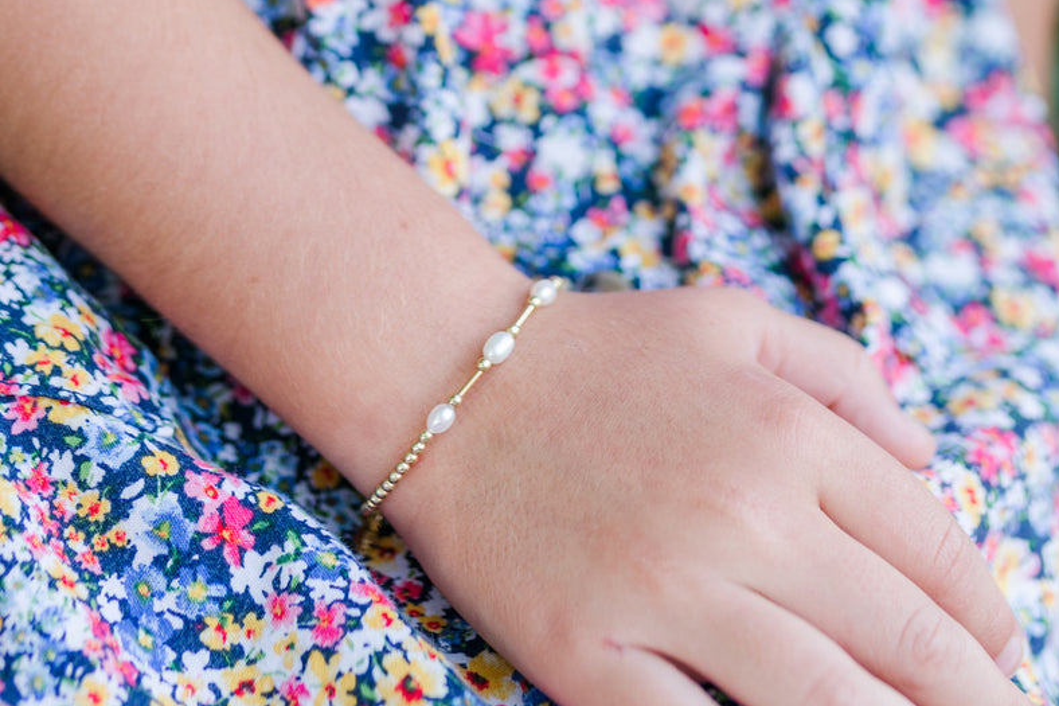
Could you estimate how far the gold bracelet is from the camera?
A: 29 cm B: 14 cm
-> A
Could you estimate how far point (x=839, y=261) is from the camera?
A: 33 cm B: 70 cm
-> A
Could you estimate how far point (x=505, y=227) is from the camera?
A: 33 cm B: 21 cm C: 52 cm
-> A
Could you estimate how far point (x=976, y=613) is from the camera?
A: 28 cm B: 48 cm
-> A
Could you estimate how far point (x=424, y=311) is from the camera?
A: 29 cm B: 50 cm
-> A
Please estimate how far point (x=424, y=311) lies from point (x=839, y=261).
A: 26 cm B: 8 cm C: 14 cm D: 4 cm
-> B
